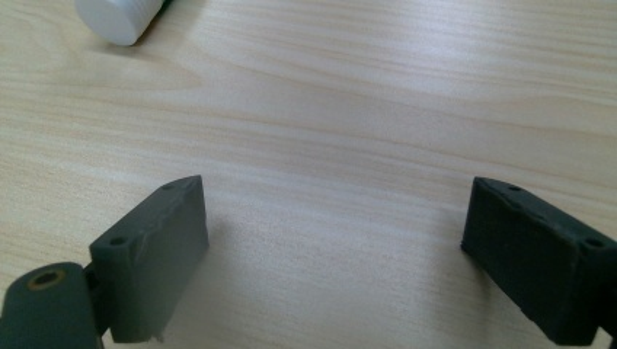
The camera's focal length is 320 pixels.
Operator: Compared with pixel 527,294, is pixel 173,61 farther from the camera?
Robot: Yes
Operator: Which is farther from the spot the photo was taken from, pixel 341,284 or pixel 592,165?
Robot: pixel 592,165
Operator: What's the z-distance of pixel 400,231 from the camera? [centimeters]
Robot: 11
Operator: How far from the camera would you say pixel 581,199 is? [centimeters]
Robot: 11
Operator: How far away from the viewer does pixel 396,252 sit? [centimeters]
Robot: 10
